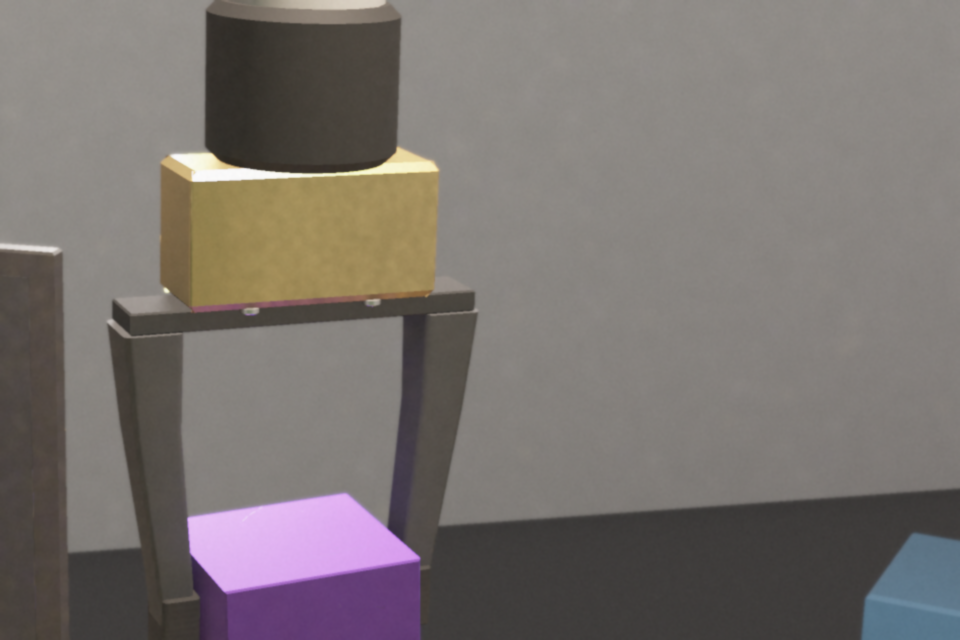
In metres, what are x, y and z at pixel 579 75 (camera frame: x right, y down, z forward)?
(0.205, -0.504, 4.166)

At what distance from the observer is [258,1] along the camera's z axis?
50.1 centimetres

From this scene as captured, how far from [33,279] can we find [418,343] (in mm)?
178

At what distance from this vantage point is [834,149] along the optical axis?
4379mm

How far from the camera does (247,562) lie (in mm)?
539

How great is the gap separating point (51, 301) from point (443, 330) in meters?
0.181

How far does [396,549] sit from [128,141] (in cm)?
347.1

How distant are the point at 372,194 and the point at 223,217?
0.133 ft

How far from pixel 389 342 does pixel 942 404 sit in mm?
1325

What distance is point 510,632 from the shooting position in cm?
379.7

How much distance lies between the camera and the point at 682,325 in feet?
14.371

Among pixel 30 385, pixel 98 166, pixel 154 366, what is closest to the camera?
pixel 154 366

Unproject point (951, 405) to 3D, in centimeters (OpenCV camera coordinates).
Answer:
(108.0, 19.6, 463.1)

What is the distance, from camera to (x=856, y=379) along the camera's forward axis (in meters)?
4.541

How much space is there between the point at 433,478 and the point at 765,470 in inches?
158.85

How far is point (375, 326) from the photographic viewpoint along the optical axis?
417.6 cm

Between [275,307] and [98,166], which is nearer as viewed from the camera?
[275,307]

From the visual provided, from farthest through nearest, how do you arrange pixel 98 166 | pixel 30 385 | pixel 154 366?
pixel 98 166, pixel 30 385, pixel 154 366

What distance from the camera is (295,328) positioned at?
4.127 metres

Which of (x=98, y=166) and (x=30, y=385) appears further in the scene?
(x=98, y=166)

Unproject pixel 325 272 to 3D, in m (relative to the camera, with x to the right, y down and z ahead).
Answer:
(-0.040, -0.012, 0.525)

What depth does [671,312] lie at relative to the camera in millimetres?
4365
